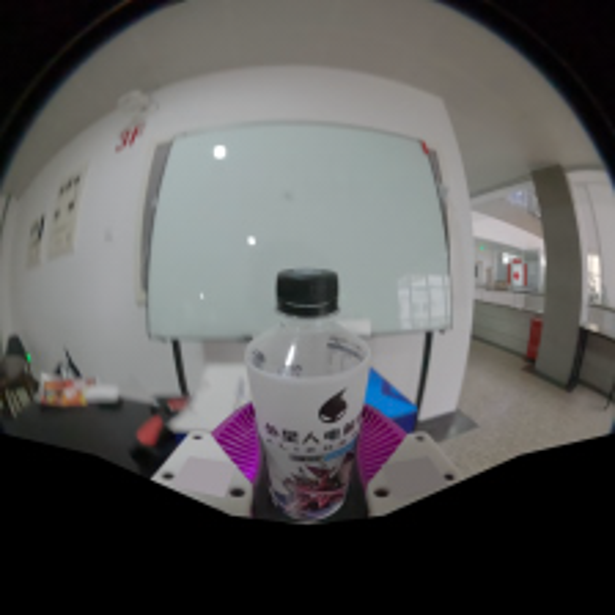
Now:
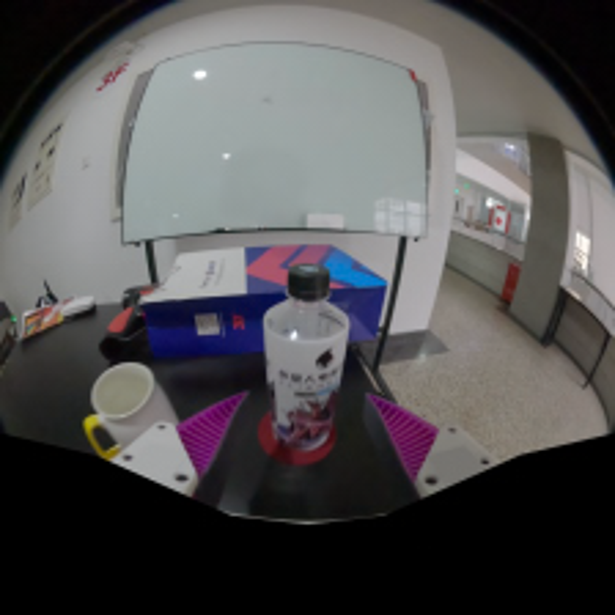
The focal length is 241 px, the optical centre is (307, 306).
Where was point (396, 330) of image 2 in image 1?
[426, 416]
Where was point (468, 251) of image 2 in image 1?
[491, 317]
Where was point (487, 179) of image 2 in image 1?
[501, 235]
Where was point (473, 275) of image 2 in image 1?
[498, 341]
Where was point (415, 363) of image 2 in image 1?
[445, 445]
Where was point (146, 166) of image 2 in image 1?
[170, 260]
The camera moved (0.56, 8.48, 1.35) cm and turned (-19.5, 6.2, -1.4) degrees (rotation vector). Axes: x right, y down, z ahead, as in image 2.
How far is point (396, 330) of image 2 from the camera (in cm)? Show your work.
Match in image 1: (426, 416)
Lens distortion: too large to triangulate
Depth by eye ≈ 171.2 cm
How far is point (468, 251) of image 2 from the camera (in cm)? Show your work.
Match in image 1: (491, 317)
Lens distortion: too large to triangulate
Depth by eye ≈ 355.2 cm
